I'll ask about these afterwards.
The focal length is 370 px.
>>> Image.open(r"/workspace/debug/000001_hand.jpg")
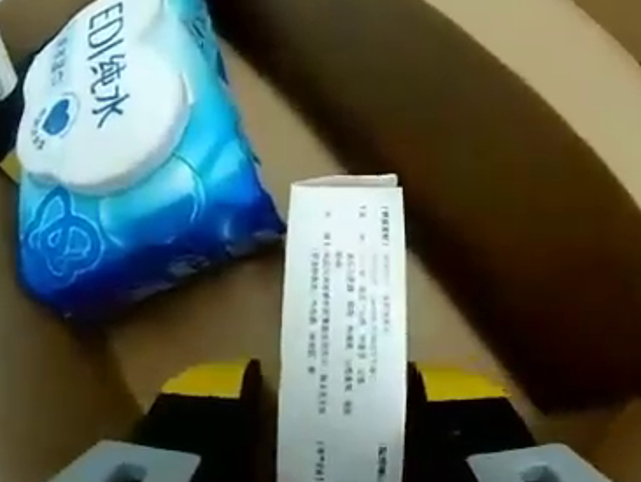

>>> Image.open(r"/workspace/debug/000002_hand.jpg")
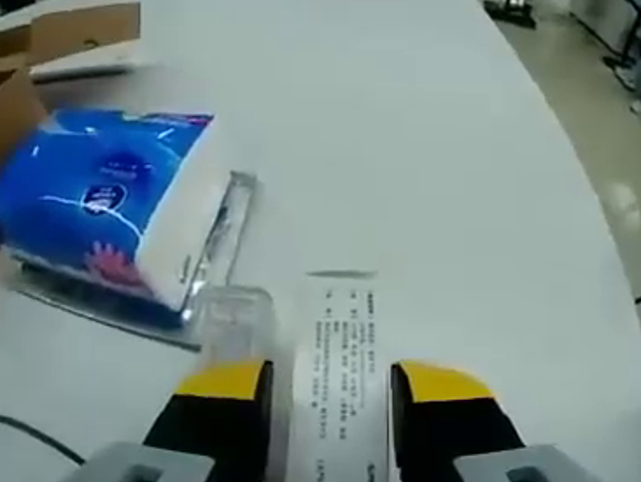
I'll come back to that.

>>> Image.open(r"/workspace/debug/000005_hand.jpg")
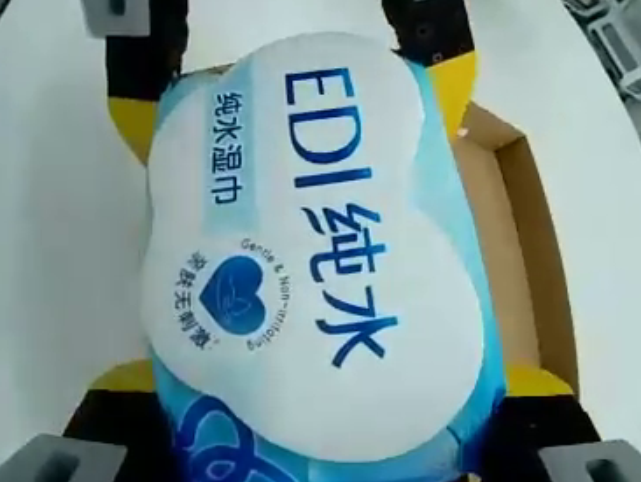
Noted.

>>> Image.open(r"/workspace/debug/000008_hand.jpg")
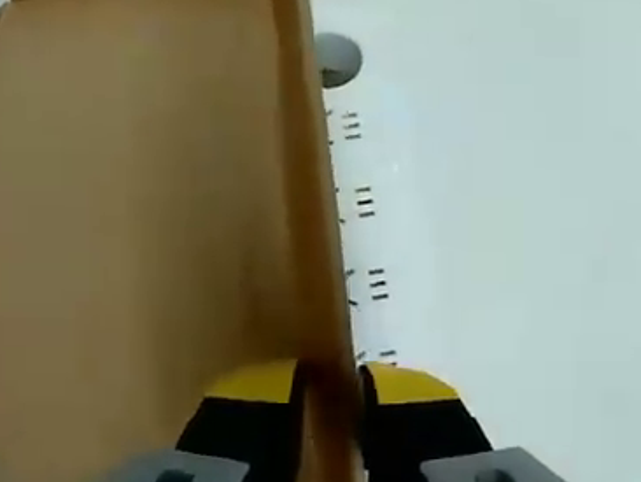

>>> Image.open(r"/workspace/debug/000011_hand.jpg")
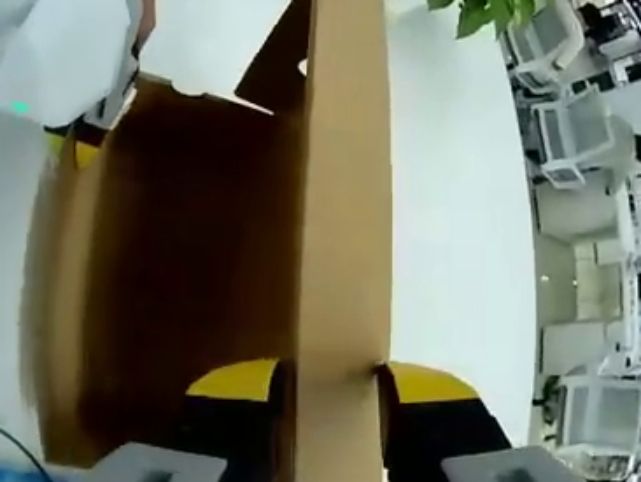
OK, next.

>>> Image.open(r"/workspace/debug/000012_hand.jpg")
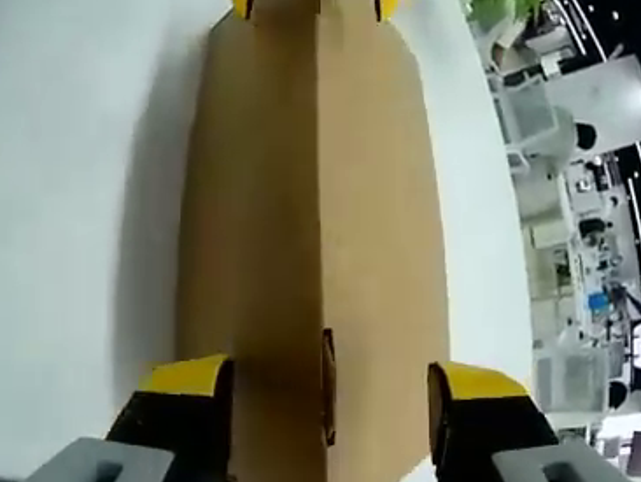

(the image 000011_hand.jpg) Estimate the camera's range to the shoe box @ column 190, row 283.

32.2 cm.

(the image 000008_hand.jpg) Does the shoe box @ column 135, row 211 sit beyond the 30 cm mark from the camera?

Nope.

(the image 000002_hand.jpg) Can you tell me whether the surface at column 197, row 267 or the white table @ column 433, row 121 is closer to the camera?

The surface at column 197, row 267.

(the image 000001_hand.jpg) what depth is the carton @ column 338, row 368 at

7.7 cm.

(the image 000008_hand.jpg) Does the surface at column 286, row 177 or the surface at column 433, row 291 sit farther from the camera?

The surface at column 433, row 291.

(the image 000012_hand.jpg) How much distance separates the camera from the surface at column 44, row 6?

14.2 cm.

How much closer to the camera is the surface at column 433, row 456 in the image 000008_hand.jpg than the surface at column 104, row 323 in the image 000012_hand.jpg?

9.8 cm.

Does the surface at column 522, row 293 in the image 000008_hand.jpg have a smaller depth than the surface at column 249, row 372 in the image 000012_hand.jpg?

Nope.

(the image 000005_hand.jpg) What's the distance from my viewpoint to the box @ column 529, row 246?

32.4 cm.

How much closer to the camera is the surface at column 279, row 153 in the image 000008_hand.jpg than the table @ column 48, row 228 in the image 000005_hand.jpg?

10.8 cm.

